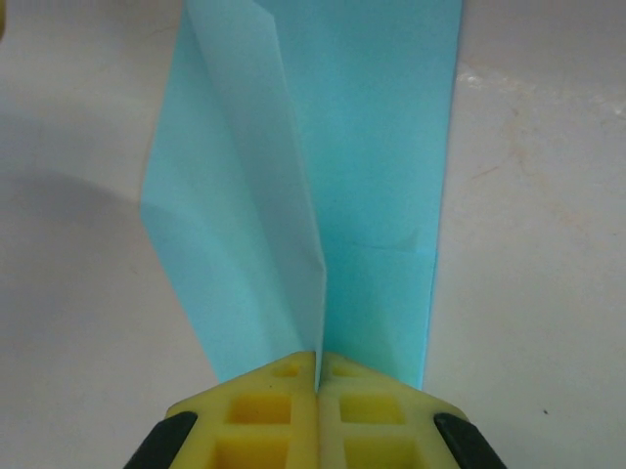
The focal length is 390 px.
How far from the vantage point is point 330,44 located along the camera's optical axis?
0.364 feet

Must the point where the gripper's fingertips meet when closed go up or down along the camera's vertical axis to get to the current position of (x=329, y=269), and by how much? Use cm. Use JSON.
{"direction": "up", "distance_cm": 2.4}

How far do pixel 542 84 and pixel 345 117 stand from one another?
4.7 centimetres

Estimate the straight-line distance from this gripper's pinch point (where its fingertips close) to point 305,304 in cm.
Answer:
1.9

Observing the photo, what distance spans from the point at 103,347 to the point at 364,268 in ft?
0.310

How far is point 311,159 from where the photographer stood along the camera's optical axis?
10.9cm

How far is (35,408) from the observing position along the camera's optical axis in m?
0.138

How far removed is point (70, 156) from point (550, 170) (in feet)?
0.540

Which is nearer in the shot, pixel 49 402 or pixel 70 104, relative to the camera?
pixel 49 402

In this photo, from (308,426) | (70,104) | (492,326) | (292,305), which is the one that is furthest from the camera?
(70,104)

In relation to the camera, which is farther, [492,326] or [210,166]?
[210,166]

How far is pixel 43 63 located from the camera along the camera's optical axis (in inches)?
6.71

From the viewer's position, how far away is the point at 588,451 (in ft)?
0.244

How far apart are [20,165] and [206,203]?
0.106m

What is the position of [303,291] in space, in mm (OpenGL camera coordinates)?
(-2, -16, -106)

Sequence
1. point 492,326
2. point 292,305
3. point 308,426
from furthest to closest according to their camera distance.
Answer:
1. point 292,305
2. point 492,326
3. point 308,426

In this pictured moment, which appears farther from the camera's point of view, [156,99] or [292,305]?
[156,99]

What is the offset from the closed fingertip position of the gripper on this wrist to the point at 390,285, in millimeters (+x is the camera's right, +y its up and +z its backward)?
(18, 21, 0)

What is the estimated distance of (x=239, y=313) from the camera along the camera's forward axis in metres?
0.110

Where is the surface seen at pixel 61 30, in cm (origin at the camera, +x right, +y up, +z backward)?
(-11.1, 9.0, -16.9)

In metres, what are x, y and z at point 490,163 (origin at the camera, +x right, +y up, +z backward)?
(0.042, 0.017, -0.090)

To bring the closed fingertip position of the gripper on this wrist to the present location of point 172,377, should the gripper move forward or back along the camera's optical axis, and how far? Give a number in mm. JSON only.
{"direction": "forward", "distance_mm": 22}

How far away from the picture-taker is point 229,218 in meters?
0.118

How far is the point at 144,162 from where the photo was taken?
135 millimetres

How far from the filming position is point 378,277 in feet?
0.315

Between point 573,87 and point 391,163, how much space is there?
4.3cm

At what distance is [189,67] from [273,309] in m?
0.089
